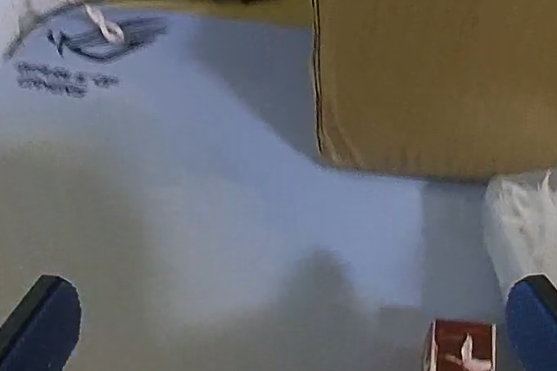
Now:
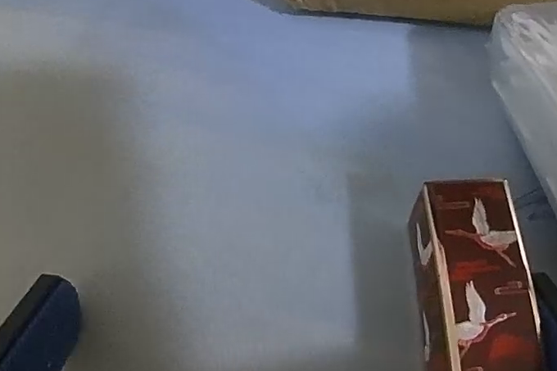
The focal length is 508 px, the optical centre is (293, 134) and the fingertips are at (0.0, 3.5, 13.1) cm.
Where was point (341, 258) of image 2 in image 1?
[356, 366]
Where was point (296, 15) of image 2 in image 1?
[333, 170]
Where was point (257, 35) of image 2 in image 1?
[299, 185]
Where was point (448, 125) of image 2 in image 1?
[447, 269]
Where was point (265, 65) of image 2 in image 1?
[306, 213]
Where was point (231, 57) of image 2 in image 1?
[279, 204]
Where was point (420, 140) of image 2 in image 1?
[425, 280]
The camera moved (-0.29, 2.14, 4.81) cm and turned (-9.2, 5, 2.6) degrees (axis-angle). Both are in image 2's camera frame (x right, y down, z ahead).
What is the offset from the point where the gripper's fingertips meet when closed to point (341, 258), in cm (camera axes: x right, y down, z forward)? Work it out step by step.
Same point in image 1: (356, 366)
Lens distortion: too large to triangulate
Estimated depth ≈ 12.2 cm
Right of the camera = (x − centre x) × depth / focal length = (341 − 293) × 12.2 / 508 = 1.2 cm
Down from the camera = (y − centre y) × depth / focal length = (258 − 134) × 12.2 / 508 = 3.0 cm
Offset = (right, down, depth) − fingertips = (1.2, 3.0, 12.2) − (0.0, 3.5, 13.1) = (1.2, -0.5, -0.9) cm
If I closed now, would that point be between the fingertips? yes
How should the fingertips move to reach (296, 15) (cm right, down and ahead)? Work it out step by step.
Same point in image 1: (333, 170)
Lens distortion: small
Corrected for the turn = (333, 170) rotated by (9.2, -5, -2.6) degrees = (288, 87)
Parallax in y = 87 − 15 = 72 px
Pixels from centre = 87 − 134 = -47 px
Depth = (focal length × move down − pixels from centre × move ahead) / parallax = (508 × 2.14 − (-47) × 4.81) / 72 = (1087.12 − (-226.07)) / 72 = 1313.19 / 72 = 18.2 cm
Right of the camera = (x − centre x) × depth / focal length = (296 − 293) × 18.2 / 508 = 0.1 cm
Down from the camera = (y − centre y) × depth / focal length = (15 − 134) × 18.2 / 508 = -4.3 cm
Offset = (right, down, depth) − fingertips = (0.1, -4.3, 18.2) − (0.0, 3.5, 13.1) = (0.1, -7.8, 5.1) cm
If I closed now, would that point be between the fingertips? no
